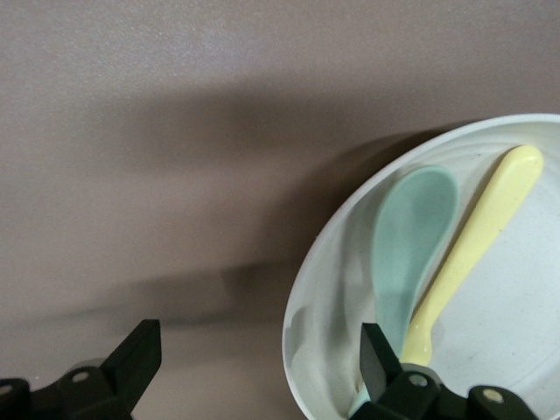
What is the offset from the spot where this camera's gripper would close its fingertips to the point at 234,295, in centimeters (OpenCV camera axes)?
(-1.5, -2.1, 0.9)

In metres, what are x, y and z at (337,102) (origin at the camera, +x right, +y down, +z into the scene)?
(0.024, -0.048, 0.147)

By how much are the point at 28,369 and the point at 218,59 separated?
0.178 m

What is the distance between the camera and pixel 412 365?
124 mm

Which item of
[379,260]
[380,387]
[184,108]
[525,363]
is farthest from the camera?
[525,363]

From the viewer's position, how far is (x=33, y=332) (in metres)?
0.164

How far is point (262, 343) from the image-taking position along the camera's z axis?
7.33 inches

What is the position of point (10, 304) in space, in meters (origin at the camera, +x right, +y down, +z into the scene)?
(-0.127, 0.043, 0.158)

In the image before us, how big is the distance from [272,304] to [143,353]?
0.068 metres

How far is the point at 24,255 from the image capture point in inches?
5.93

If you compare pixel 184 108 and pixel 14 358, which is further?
pixel 14 358

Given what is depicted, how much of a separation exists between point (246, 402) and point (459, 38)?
217 mm

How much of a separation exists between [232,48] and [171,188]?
0.064 m

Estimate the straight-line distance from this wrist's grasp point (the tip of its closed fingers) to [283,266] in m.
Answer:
0.038

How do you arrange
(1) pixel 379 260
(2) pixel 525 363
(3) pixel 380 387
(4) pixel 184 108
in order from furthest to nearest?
(2) pixel 525 363, (1) pixel 379 260, (4) pixel 184 108, (3) pixel 380 387

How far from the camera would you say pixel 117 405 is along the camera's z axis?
0.279 feet

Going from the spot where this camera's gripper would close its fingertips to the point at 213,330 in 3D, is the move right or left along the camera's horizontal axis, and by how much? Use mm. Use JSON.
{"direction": "left", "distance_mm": 26}

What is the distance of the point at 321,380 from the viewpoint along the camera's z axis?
188 mm

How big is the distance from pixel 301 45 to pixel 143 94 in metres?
0.067

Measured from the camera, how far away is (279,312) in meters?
0.181

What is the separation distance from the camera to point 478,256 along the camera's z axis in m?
0.172

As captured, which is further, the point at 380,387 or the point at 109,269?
the point at 109,269

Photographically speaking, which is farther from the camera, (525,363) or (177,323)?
(525,363)

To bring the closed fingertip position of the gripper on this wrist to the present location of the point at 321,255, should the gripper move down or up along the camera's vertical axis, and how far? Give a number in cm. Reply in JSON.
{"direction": "up", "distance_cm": 4.2}

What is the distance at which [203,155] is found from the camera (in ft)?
0.482

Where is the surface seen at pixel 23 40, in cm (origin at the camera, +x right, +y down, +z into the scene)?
(-9.5, -6.4, 12.4)

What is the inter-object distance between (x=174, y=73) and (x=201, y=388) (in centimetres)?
16.5
